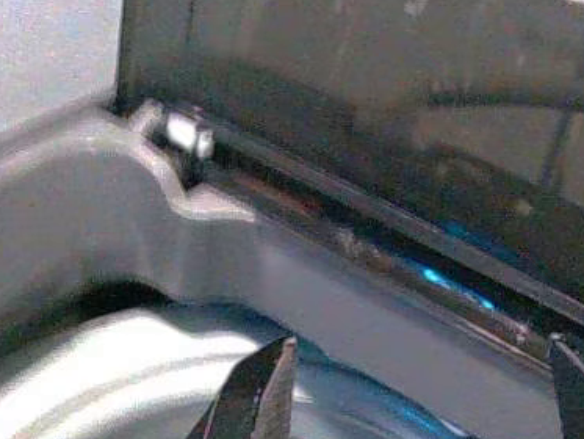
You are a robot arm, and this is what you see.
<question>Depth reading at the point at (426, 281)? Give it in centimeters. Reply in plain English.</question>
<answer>Somewhere near 31.4cm.</answer>
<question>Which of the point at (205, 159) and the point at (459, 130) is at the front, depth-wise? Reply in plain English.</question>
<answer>Closer: the point at (459, 130)</answer>
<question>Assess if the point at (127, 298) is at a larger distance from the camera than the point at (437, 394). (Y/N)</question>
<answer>Y</answer>
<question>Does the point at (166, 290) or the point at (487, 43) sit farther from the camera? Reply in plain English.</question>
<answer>The point at (166, 290) is further.</answer>
